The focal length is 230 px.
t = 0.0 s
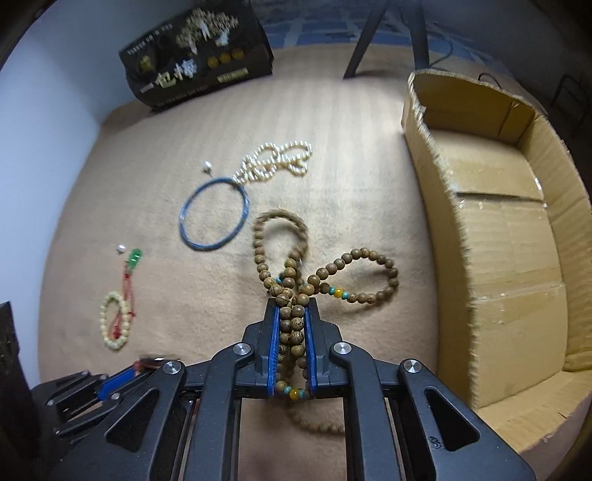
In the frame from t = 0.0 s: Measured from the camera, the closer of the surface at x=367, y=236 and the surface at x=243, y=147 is the surface at x=367, y=236.
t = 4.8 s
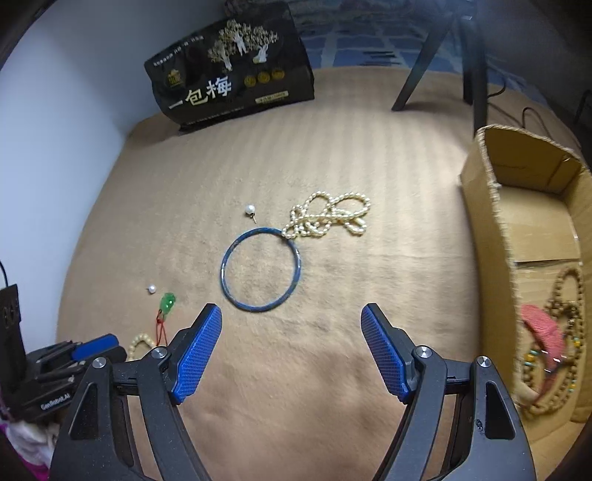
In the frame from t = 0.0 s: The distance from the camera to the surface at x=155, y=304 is 173 mm.
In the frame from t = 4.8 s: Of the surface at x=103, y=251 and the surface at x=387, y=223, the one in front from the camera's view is the surface at x=387, y=223.
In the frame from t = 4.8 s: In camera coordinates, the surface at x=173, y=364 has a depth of 66 mm.
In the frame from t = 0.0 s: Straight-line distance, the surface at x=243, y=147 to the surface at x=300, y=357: 199 mm.
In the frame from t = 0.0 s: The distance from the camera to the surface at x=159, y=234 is 200 mm.
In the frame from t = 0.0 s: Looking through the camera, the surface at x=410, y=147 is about 162 mm away.
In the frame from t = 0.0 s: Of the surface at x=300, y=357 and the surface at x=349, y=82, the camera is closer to the surface at x=300, y=357.
